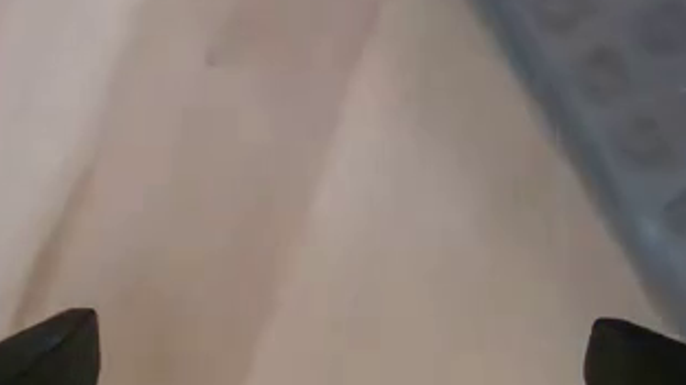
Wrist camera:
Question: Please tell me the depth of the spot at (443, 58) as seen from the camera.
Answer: 0.155 m.

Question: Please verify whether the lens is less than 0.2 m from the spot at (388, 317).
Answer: Yes.

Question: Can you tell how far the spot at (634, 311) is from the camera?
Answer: 0.156 m.

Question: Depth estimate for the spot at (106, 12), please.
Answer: 0.151 m.

